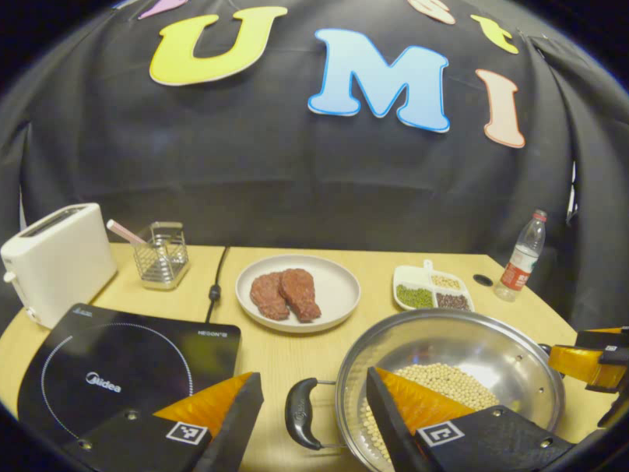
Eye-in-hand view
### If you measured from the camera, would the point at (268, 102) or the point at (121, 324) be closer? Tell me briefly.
The point at (121, 324) sits closer.

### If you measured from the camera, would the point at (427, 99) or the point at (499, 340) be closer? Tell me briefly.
The point at (499, 340) sits closer.

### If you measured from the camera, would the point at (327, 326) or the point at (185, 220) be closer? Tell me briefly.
The point at (327, 326) sits closer.

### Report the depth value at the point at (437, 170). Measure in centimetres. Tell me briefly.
It's 61.3 centimeters away.

